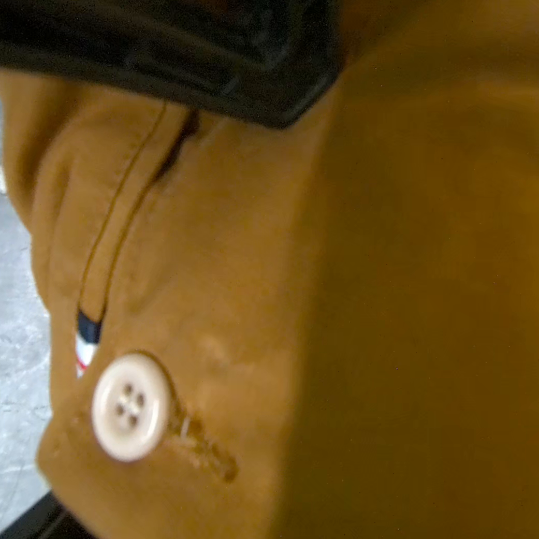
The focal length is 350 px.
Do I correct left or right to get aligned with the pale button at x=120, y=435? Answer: Left.
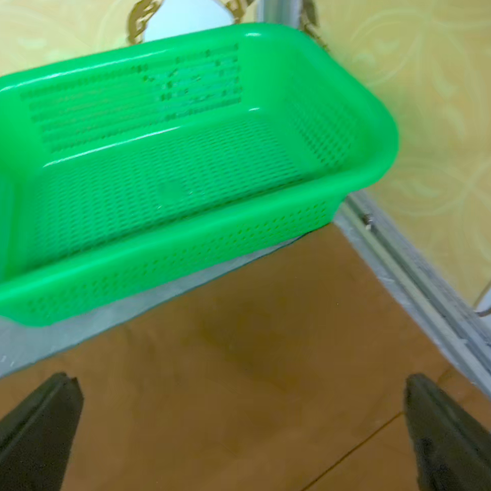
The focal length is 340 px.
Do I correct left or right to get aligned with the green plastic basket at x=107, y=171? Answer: Left.
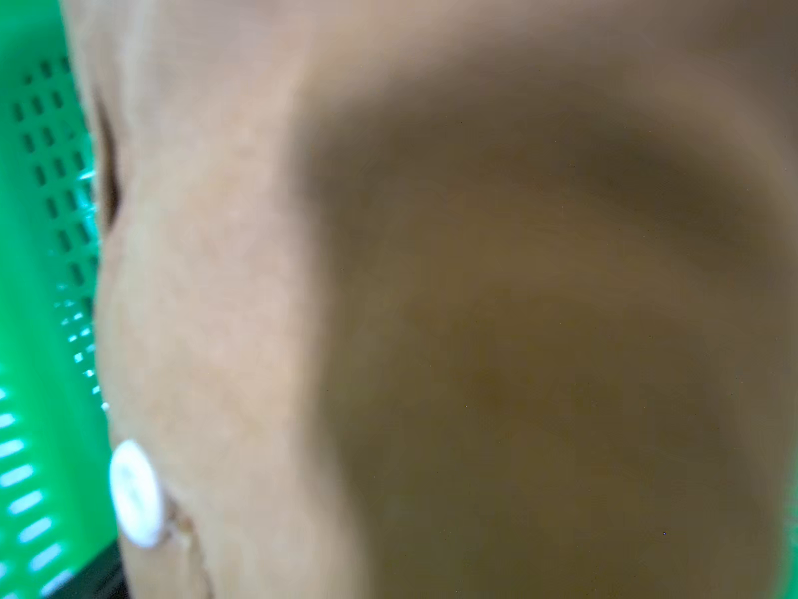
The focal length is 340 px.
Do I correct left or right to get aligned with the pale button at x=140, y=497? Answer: Left.
